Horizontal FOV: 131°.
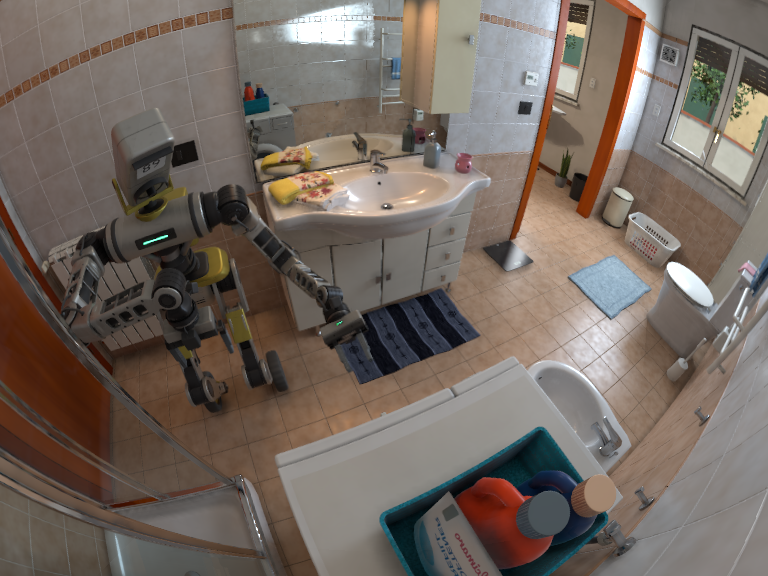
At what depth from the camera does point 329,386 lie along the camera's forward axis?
1.624m

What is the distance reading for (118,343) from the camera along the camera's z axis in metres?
1.572

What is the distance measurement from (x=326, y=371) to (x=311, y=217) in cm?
82.8

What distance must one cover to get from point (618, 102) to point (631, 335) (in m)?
2.018

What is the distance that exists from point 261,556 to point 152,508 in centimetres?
57.9

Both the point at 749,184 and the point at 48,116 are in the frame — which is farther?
the point at 749,184

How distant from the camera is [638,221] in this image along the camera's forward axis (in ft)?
8.841

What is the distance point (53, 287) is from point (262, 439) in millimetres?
1357

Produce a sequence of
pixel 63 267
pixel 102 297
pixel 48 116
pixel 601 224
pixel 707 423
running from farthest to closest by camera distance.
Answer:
pixel 601 224
pixel 102 297
pixel 63 267
pixel 48 116
pixel 707 423

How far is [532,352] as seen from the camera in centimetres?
179.4

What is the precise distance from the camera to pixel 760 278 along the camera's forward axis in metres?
0.773

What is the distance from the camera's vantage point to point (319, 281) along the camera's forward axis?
947 mm

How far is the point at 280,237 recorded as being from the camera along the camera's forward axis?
1.323m

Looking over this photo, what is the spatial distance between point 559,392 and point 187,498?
165.6 centimetres

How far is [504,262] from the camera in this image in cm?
234.3

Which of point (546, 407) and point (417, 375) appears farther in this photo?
point (417, 375)

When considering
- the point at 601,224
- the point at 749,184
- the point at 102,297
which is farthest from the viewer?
the point at 601,224

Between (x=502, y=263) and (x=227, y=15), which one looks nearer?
(x=227, y=15)

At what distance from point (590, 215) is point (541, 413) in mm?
3137

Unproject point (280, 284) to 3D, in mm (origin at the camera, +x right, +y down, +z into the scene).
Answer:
(-602, -20, 1889)

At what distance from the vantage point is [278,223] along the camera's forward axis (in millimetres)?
1214

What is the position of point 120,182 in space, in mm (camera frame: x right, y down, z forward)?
(-630, -252, 601)

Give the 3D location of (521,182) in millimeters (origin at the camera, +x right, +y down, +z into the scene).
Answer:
(998, -766, 2215)
